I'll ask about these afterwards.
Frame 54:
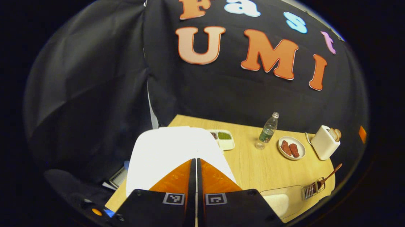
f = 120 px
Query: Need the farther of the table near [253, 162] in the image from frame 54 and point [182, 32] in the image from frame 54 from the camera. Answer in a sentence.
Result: Point [182, 32] in the image from frame 54 is more distant.
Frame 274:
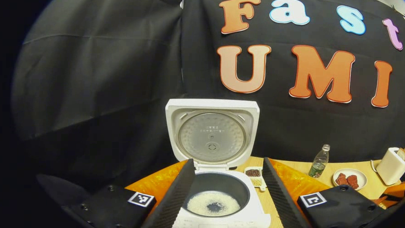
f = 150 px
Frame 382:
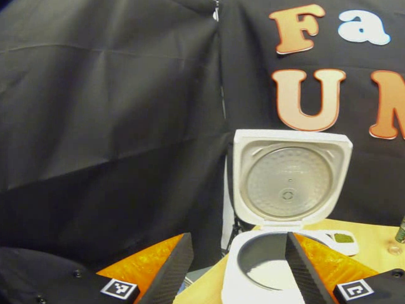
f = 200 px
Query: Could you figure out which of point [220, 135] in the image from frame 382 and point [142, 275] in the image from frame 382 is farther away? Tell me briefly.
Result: Looks like point [220, 135] in the image from frame 382.
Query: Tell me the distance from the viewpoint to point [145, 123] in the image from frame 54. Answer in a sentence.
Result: The camera is 40.7 inches from point [145, 123] in the image from frame 54.
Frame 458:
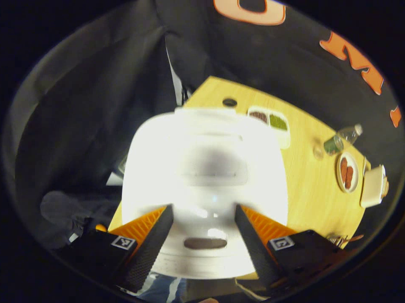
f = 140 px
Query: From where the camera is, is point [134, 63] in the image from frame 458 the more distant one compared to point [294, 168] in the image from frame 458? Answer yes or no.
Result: Yes.
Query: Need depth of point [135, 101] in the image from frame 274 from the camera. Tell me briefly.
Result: Depth: 29.2 inches.
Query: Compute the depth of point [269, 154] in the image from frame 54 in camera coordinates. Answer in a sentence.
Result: It's 19.2 inches away.
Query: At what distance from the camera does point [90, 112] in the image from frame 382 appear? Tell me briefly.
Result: Approximately 20.1 inches.
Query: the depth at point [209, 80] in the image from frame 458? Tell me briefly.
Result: Roughly 21.9 inches from the viewpoint.
